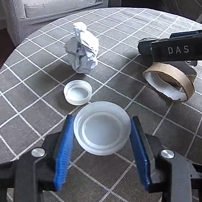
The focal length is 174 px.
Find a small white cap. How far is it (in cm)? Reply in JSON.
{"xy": [77, 92], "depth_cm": 19.9}
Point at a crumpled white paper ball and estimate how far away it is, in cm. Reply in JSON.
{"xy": [83, 52], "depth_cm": 19.6}
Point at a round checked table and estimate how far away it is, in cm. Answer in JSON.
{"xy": [131, 185], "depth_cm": 12.4}
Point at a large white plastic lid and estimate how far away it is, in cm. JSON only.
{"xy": [102, 127], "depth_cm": 12.0}
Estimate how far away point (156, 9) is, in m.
1.668
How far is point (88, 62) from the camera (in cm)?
20.0
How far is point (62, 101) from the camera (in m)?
0.189
